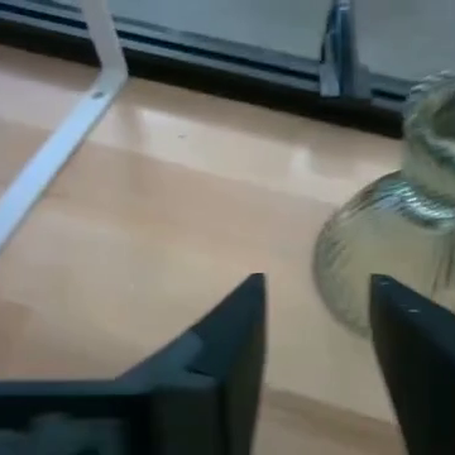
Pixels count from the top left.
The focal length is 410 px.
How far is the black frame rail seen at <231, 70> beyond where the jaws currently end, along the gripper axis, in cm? 14.0 cm.
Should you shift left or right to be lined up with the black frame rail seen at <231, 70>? Left.
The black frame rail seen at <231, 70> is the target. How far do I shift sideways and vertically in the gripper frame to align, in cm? Left 4.1 cm and up 5.8 cm.
